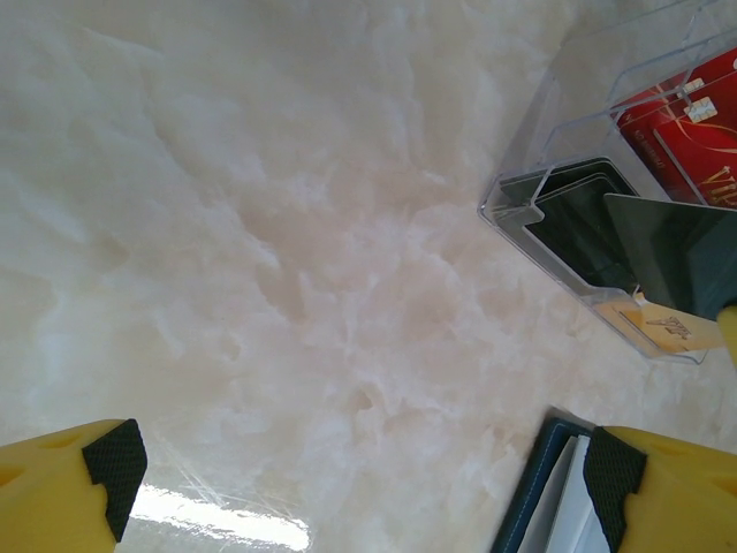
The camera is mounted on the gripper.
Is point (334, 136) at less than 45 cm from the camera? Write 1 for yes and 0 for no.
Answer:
1
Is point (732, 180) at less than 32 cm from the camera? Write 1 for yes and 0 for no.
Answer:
1
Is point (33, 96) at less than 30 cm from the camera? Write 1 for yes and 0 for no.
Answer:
1
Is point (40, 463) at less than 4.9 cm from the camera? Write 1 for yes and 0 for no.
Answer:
0
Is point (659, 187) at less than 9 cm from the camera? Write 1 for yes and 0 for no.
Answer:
0
